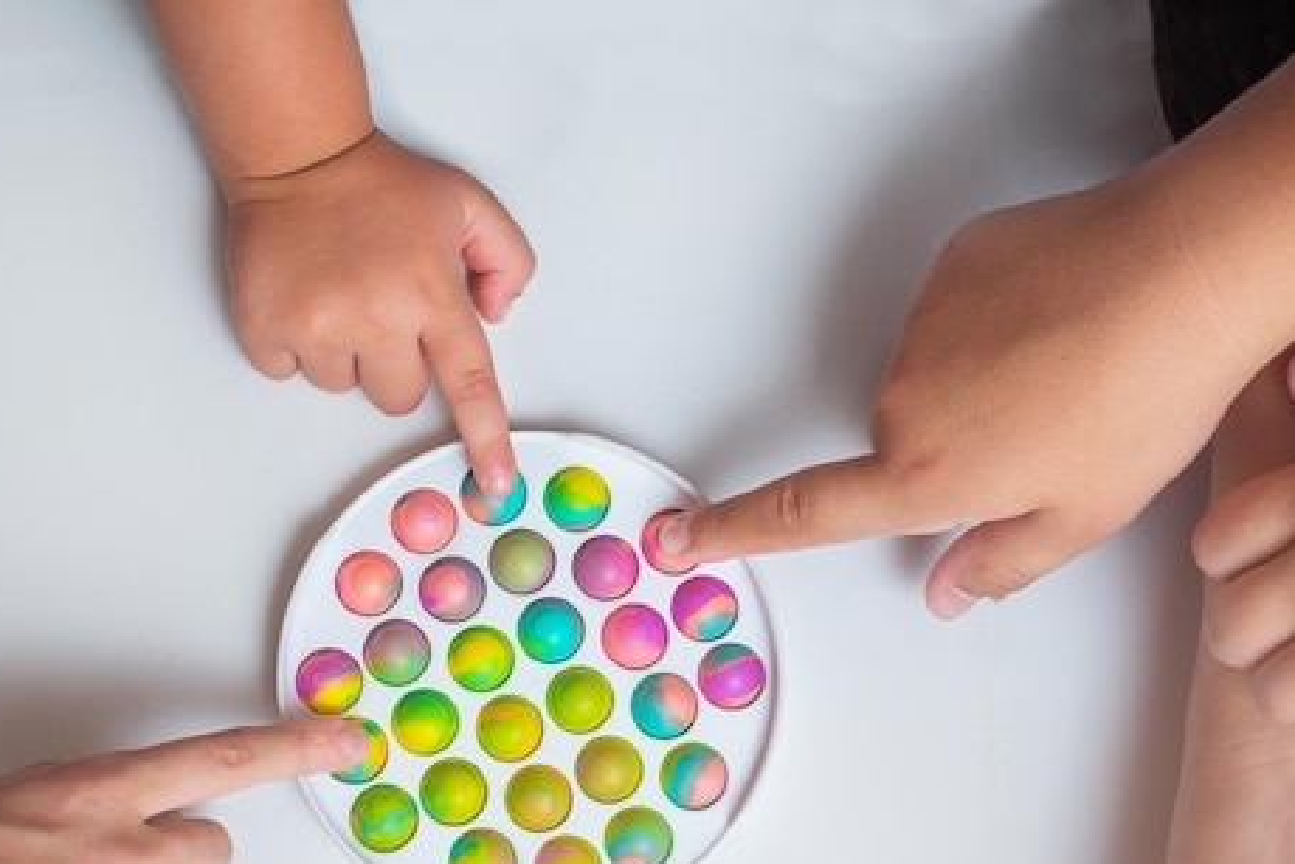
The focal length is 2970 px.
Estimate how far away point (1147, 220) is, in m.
0.689
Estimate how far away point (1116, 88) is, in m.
0.769
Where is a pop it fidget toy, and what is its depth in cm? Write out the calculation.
Position in the image: (527, 685)
Opposite edges: (358, 499), (696, 859)
Size in pixels = √((696 - 358)² + (859 - 499)²) = 494 px
Physical size ≈ 12.2 cm
Depth = focal length × physical size / size in pixels = 2970 × 12.2 / 494 = 73.3 cm
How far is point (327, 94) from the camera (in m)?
0.742
